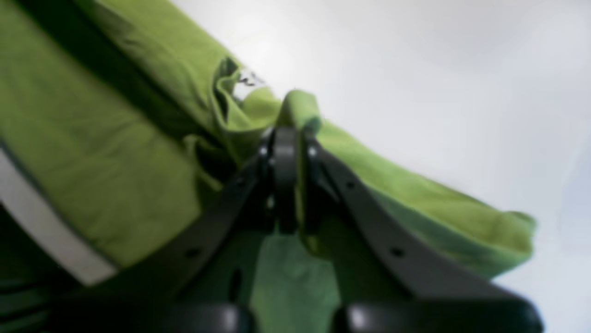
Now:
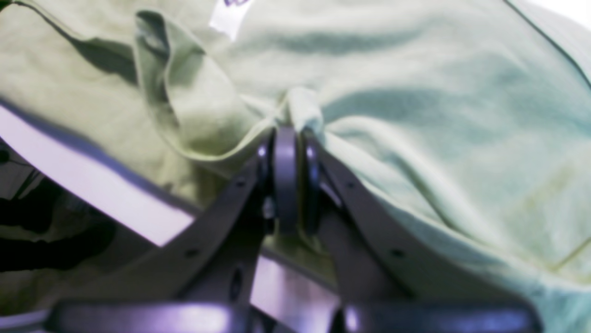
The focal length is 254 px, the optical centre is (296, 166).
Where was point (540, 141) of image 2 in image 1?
hidden
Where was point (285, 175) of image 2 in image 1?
moved
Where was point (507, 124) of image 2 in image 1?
hidden
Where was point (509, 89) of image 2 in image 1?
hidden
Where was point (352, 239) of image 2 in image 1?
on the gripper
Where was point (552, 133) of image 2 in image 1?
hidden
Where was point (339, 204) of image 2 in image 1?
on the gripper
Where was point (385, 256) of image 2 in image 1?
on the gripper
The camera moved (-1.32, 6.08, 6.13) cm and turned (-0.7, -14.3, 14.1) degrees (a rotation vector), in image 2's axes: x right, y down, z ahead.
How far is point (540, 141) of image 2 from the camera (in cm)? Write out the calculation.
Same point in image 1: hidden, so can't triangulate
Depth by eye: about 14.9 cm
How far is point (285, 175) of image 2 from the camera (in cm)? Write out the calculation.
Same point in image 1: it moved, so can't triangulate
Depth by eye: about 11.4 cm
